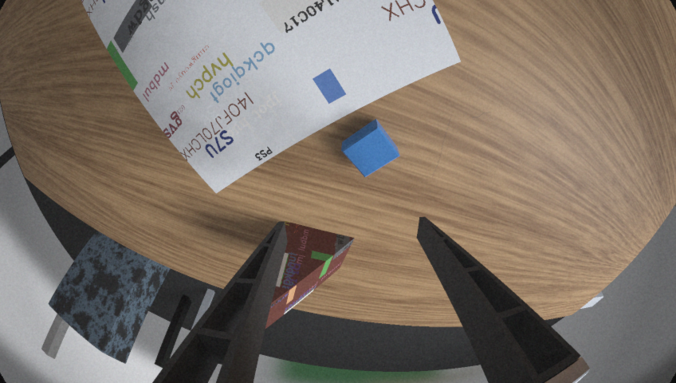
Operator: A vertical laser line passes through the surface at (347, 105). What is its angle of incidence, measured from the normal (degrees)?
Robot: 0
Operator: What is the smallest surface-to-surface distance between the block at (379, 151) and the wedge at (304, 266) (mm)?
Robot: 72
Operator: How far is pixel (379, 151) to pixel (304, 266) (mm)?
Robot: 100
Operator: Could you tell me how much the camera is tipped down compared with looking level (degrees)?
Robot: 53
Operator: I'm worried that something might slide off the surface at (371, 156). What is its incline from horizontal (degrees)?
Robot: 0
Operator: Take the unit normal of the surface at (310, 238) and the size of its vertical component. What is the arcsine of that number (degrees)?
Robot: 0
